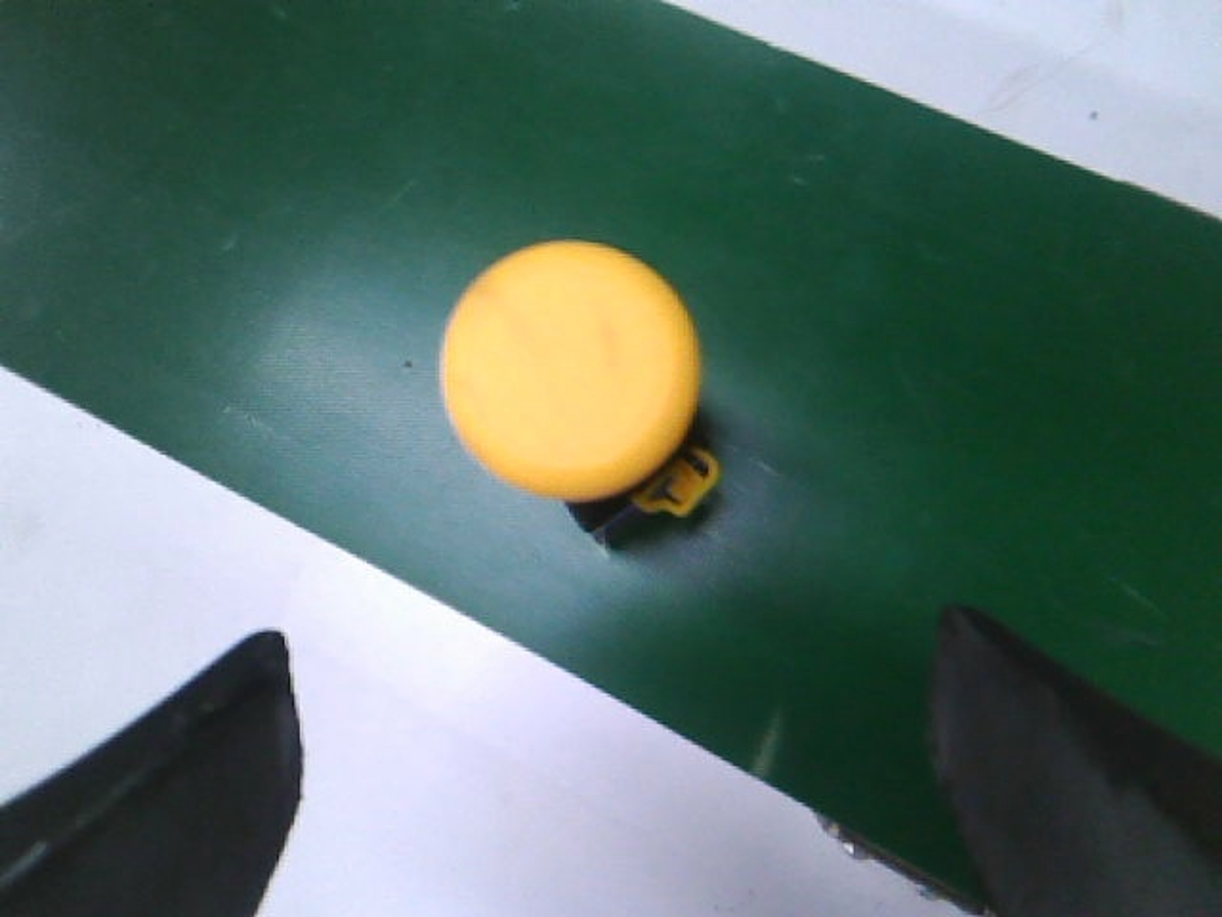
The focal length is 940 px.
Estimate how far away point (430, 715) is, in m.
0.268
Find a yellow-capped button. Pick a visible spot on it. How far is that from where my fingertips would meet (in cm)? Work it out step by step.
Where the fingertips would meet: pixel (629, 694), depth ~ 11.7 cm
Yellow-capped button: pixel (569, 352), depth ~ 13.2 cm
Forward = object depth - fingertip depth = 13.2 - 11.7 = 1.5 cm
Right of the fingertips ~ -0.8 cm
Down from the fingertips ~ -4.4 cm
Straight-line distance = sqrt(forward**2 + right**2 + down**2) = sqrt(1.5**2 + (-0.8)**2 + (-4.4)**2) = 4.7 cm
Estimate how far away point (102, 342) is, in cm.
22.0
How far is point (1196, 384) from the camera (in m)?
0.198
